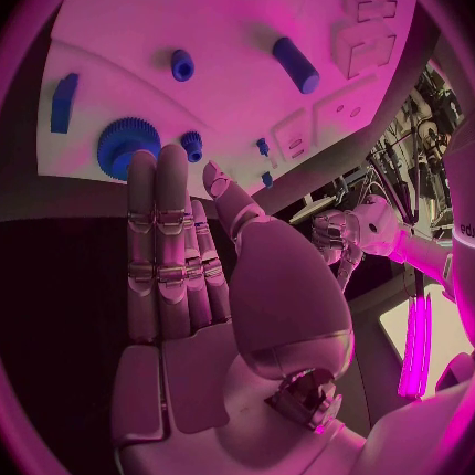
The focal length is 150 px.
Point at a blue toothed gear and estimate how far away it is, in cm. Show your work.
Pixel: (191, 141)
Endpoints: (191, 132), (191, 161)
Span in pixels = 161 - 132 = 29 px
Physical span: about 2.5 cm
Depth = focal length * physical span / span in pixels = 150 * 2.5 / 29 = 12.9 cm
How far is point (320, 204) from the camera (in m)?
1.439
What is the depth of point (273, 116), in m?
0.156
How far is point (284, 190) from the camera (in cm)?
46.2
